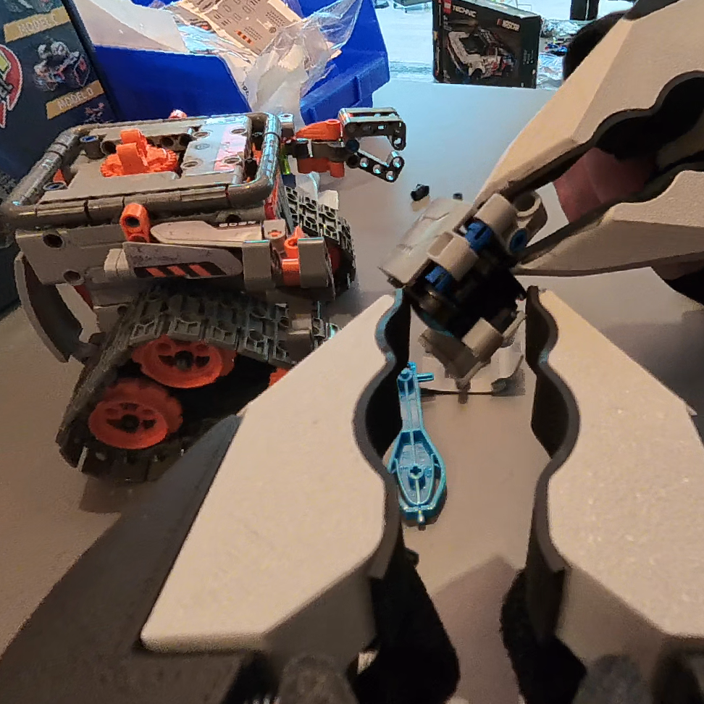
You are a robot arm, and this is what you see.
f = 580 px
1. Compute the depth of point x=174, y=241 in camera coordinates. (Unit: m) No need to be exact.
0.23
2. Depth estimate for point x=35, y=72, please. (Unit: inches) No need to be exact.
15
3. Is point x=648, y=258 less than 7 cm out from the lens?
nope
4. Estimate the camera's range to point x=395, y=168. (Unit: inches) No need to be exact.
13
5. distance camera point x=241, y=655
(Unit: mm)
65
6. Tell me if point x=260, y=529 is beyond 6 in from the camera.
nope
